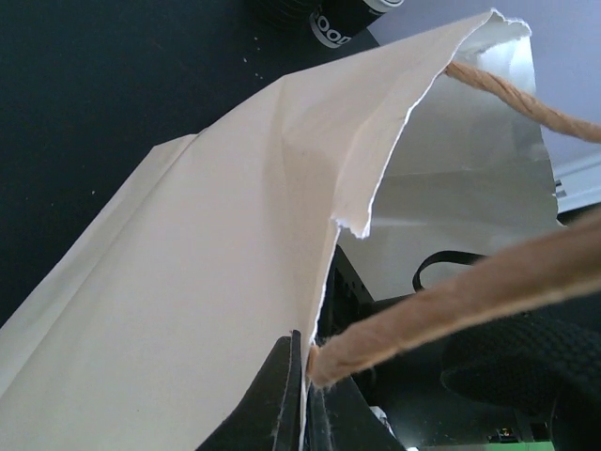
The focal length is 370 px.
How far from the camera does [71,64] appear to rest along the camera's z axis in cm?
32.6

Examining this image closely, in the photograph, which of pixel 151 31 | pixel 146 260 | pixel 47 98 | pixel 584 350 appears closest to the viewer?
pixel 584 350

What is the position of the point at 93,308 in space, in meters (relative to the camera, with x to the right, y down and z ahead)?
(-0.127, 0.049, 0.223)

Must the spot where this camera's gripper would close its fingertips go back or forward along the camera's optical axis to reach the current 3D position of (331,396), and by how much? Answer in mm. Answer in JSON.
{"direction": "back", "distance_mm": 34}

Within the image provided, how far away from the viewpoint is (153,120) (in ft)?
1.174

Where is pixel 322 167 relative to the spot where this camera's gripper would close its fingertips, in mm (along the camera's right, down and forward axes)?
(6, -52, 23)

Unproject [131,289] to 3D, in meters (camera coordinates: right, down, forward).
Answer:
(-0.098, 0.036, 0.212)

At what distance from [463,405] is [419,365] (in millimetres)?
19

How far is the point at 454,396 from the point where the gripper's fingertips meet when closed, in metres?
0.061

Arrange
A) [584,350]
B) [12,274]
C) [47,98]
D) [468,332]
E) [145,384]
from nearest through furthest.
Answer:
1. [584,350]
2. [468,332]
3. [145,384]
4. [12,274]
5. [47,98]

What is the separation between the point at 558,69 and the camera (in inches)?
21.42

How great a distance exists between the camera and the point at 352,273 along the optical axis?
0.160 meters

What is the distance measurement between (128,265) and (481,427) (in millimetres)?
196

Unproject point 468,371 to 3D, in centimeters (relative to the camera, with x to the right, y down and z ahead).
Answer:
(5.1, 4.4, 11.2)

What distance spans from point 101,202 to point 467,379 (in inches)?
12.13

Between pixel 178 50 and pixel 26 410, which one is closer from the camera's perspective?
pixel 26 410

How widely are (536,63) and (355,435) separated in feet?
2.204

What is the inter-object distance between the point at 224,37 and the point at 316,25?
0.488 feet

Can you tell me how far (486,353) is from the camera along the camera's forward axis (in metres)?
0.108

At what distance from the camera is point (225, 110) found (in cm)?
40.8

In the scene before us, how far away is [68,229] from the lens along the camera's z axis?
0.296 m

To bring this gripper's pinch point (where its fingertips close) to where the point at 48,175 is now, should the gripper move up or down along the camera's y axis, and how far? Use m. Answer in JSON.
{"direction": "up", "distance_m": 0.076}

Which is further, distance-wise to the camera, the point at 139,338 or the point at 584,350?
the point at 139,338

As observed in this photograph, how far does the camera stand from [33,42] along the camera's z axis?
312 mm

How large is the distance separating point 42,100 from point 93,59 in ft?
0.205

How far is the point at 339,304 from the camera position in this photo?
0.139 m

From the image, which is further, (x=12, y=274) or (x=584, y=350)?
(x=12, y=274)
